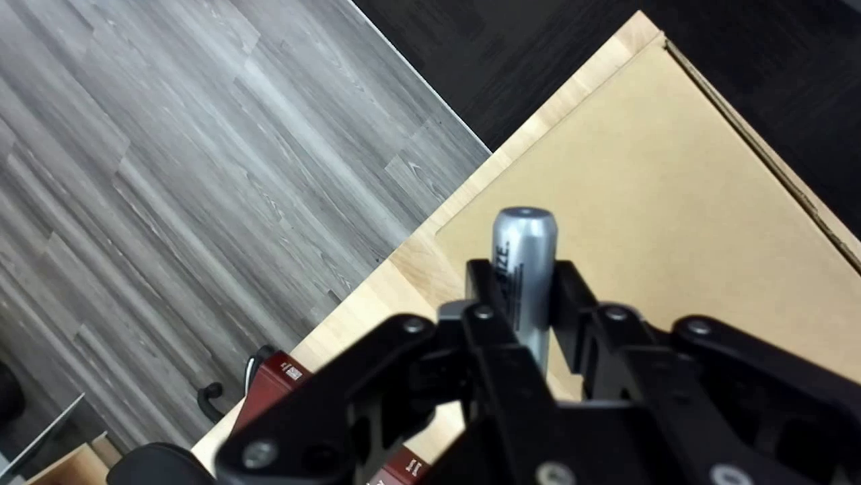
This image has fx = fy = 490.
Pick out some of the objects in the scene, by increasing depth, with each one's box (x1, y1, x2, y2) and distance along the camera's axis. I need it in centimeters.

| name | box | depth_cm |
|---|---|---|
| cardboard box | [437, 38, 861, 381] | 33.5 |
| dark red box | [233, 351, 428, 485] | 58.7 |

